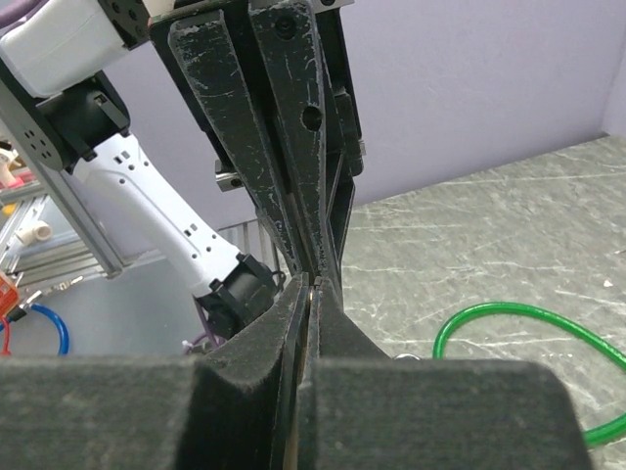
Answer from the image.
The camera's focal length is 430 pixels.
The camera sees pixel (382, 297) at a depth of 62.6 centimetres.
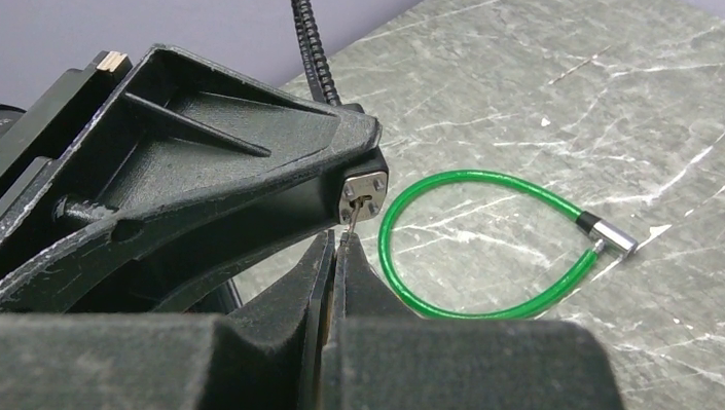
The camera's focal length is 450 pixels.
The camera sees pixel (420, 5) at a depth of 73.4 centimetres.
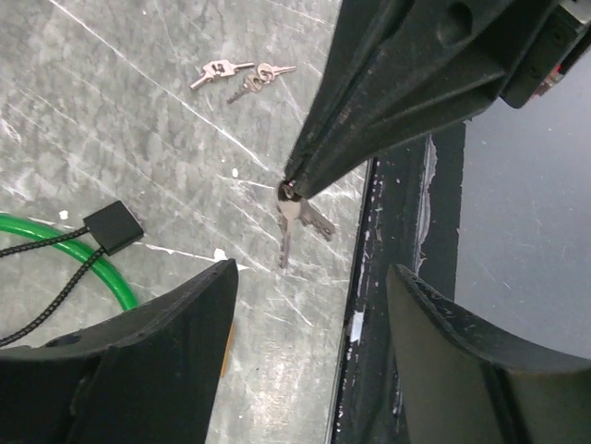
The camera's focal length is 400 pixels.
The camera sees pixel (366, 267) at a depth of 40.4 centimetres.
